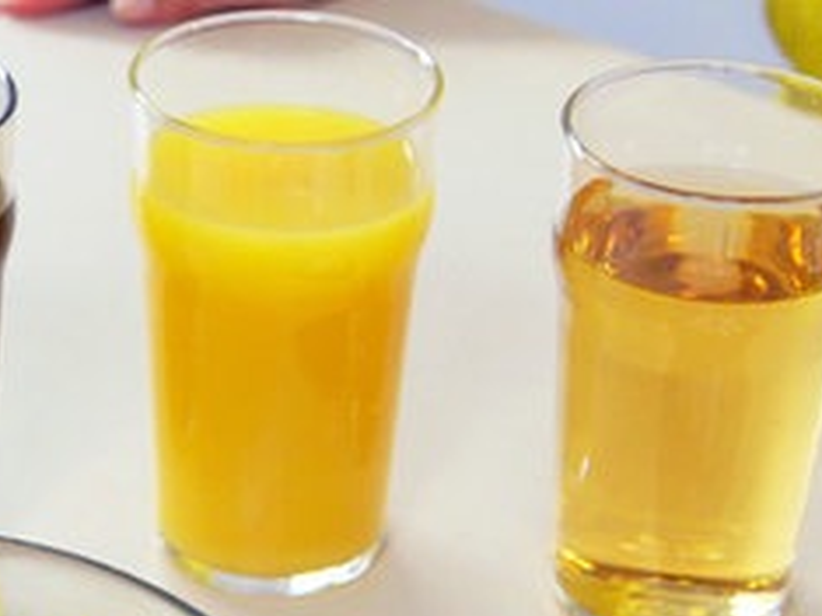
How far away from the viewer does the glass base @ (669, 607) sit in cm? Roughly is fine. About 100 centimetres
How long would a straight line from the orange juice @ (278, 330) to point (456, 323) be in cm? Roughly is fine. About 15 centimetres
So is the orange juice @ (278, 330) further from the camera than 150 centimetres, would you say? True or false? False
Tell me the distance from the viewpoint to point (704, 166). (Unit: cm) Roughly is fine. About 102 centimetres
